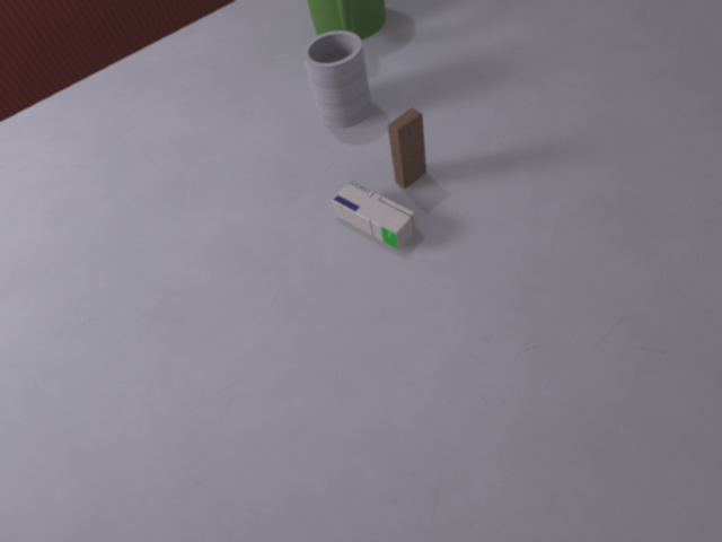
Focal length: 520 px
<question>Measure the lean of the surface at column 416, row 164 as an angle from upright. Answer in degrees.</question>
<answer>0°</answer>
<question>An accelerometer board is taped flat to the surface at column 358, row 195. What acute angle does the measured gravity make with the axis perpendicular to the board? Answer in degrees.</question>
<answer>0°</answer>
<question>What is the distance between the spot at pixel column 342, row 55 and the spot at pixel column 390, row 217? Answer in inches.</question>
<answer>7 inches</answer>
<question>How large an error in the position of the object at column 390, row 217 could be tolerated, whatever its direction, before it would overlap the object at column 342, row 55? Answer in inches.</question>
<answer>3 inches</answer>
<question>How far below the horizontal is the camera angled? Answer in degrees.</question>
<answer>54°</answer>
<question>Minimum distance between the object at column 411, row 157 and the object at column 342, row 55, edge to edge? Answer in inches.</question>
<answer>3 inches</answer>
